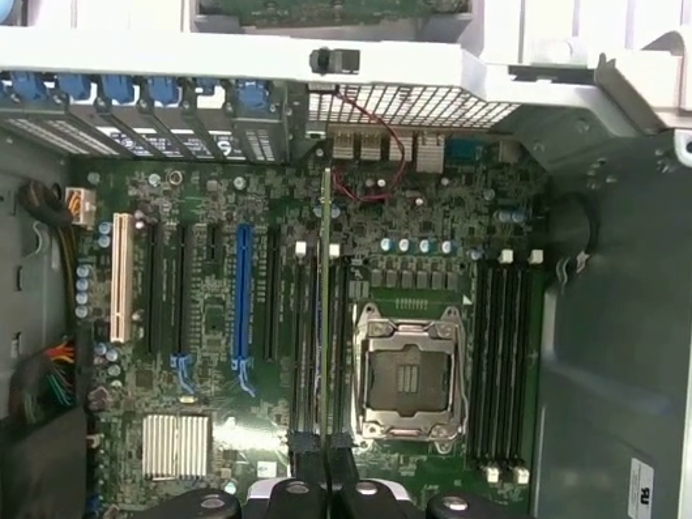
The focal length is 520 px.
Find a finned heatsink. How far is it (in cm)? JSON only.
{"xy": [176, 445], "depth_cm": 34.9}
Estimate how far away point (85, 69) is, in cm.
19.9
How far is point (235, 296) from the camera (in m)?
0.344
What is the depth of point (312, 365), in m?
0.353
